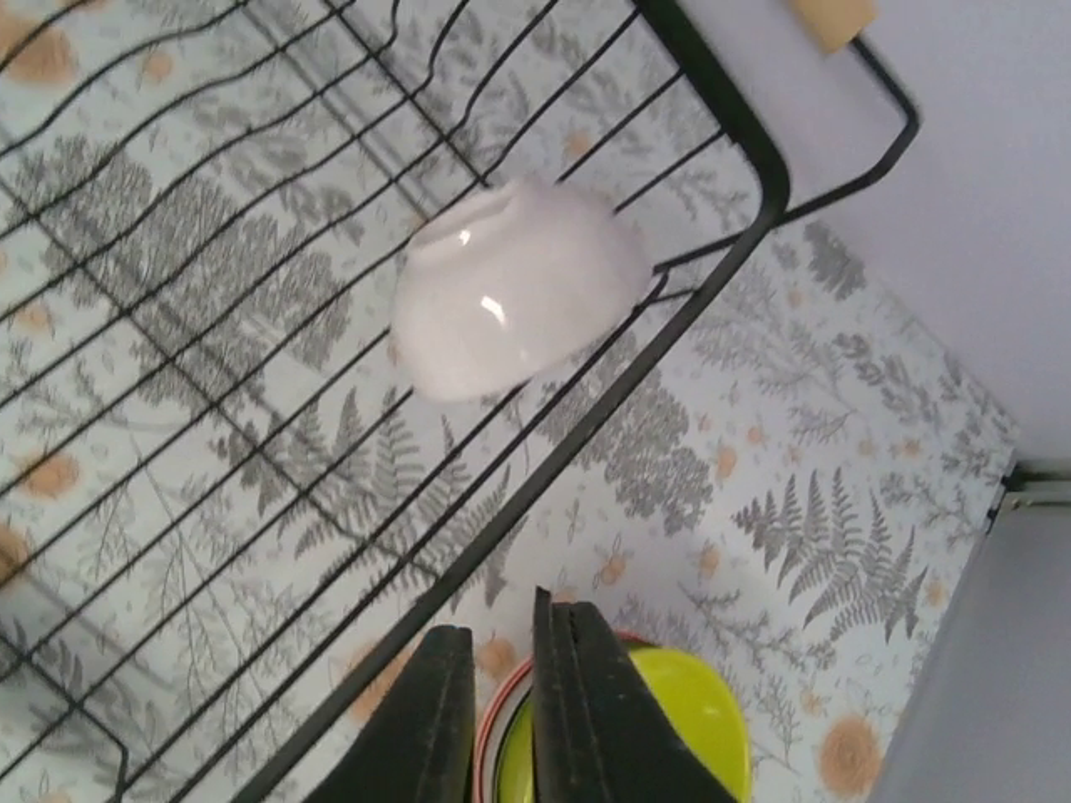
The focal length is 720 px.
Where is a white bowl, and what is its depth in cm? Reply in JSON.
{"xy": [526, 275], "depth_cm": 25.4}
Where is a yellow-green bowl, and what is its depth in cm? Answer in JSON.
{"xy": [688, 686], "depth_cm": 30.7}
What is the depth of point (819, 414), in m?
0.448
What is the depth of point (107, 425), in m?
0.309
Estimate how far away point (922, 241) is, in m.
0.435
